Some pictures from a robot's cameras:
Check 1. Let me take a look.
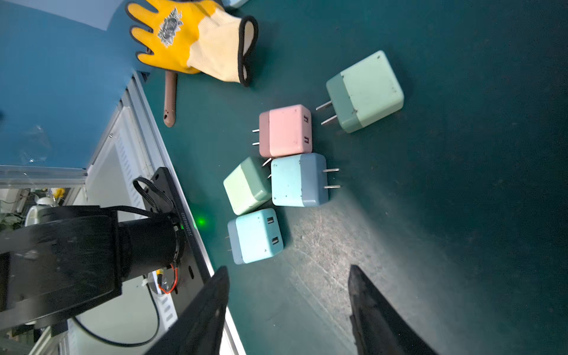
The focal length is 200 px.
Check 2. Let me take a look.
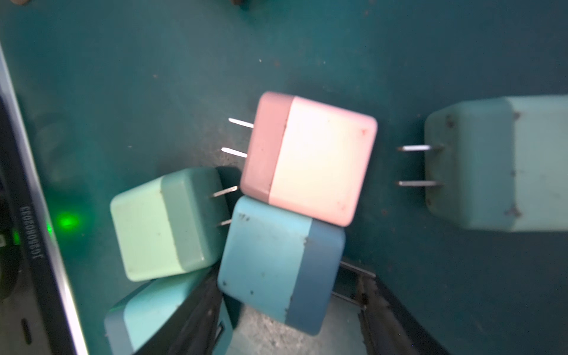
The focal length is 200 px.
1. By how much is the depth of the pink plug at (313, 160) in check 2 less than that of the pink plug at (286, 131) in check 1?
10.4 centimeters
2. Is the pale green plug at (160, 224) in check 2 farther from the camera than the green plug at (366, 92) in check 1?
No
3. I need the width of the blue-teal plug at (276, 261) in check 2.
Around 4.3 centimeters
